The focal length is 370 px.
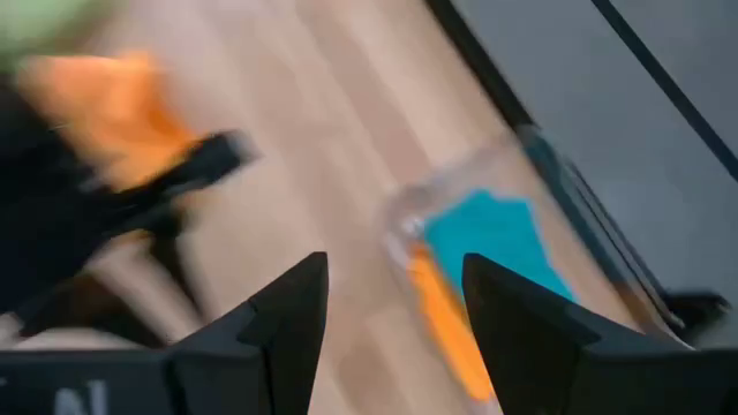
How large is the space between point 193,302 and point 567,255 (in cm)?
34.4

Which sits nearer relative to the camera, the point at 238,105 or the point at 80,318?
the point at 80,318

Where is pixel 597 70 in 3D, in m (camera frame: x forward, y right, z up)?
(1.377, 0.838, 0.506)

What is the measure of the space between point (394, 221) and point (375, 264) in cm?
4.7

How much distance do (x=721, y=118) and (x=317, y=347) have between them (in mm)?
1876

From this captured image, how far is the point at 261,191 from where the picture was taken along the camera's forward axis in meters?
0.37

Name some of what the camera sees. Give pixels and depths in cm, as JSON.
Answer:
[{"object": "folded turquoise towel", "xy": [496, 235], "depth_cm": 31.9}, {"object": "folded orange towel", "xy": [444, 317], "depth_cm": 33.3}]

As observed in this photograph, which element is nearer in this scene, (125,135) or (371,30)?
(125,135)

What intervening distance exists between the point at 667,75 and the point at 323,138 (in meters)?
1.59

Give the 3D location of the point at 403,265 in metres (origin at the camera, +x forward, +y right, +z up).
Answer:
(0.367, 0.031, -0.057)

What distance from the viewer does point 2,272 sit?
5.89 inches

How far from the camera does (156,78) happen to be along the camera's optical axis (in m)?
0.34

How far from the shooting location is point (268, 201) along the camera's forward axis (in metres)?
0.37

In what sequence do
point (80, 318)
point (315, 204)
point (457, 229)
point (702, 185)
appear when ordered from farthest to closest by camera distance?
point (702, 185) > point (315, 204) > point (457, 229) > point (80, 318)

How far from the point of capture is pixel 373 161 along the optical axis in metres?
0.39

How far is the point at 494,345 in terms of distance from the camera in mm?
88

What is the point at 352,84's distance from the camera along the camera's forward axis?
15.99 inches

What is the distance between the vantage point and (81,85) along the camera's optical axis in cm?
33.0
